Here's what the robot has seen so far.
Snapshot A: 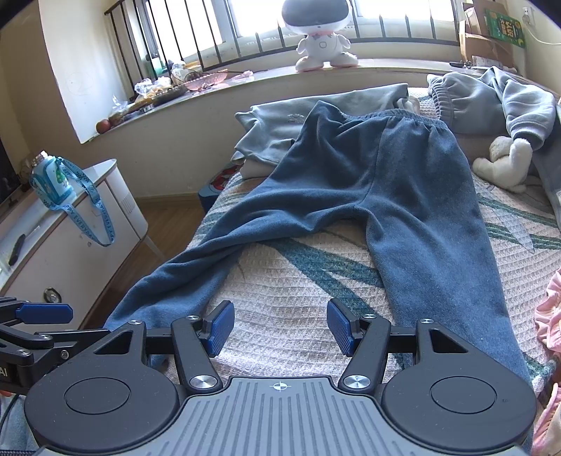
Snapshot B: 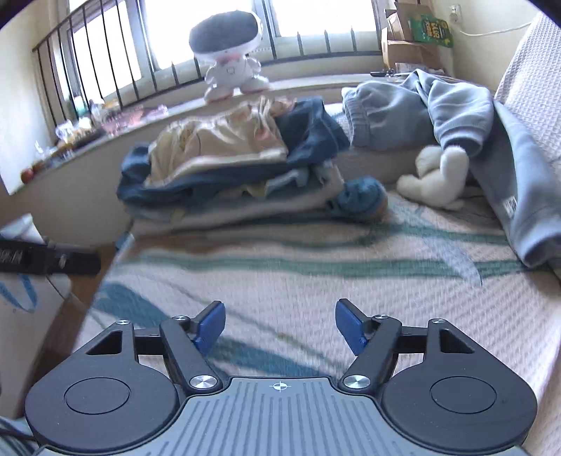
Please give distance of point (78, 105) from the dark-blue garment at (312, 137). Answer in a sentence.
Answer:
Taking depth into account, point (78, 105) and the dark-blue garment at (312, 137) are 166.5 centimetres apart.
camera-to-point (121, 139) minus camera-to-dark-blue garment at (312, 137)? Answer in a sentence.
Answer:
The range offset of point (121, 139) beyond the dark-blue garment at (312, 137) is 39.6 centimetres.
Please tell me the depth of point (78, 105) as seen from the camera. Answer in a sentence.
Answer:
From the viewpoint of this photo, point (78, 105) is 106.5 centimetres away.
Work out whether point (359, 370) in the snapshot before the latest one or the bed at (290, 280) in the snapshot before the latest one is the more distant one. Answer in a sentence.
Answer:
Checking point (359, 370) in the snapshot before the latest one against the bed at (290, 280) in the snapshot before the latest one, the farther from the camera turns out to be the bed at (290, 280) in the snapshot before the latest one.
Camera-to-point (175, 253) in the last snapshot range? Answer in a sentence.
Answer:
By my estimate, point (175, 253) in the last snapshot is 29.6 centimetres from the camera.
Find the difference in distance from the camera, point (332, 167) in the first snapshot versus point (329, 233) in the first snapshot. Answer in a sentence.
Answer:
Point (332, 167) in the first snapshot is more remote from the camera than point (329, 233) in the first snapshot by 5.9 centimetres.
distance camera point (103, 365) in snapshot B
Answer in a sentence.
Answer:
The z-distance from the camera to point (103, 365) in snapshot B is 5.2 centimetres.
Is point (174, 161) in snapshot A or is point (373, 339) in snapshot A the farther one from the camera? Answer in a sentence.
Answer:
Of the two, point (174, 161) in snapshot A and point (373, 339) in snapshot A, the farther is point (174, 161) in snapshot A.
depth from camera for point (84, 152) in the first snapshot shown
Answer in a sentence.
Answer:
From the lens, point (84, 152) in the first snapshot shown is about 118.2 centimetres away.
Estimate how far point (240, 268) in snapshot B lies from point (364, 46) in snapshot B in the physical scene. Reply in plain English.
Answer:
Straight-line distance, point (364, 46) in snapshot B to point (240, 268) in snapshot B: 118.5 centimetres.
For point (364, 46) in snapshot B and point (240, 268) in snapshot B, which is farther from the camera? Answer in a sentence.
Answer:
When point (364, 46) in snapshot B and point (240, 268) in snapshot B are compared by camera distance, the farther is point (364, 46) in snapshot B.
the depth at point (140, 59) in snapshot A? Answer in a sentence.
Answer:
The range from the camera to point (140, 59) in snapshot A is 121.9 centimetres.
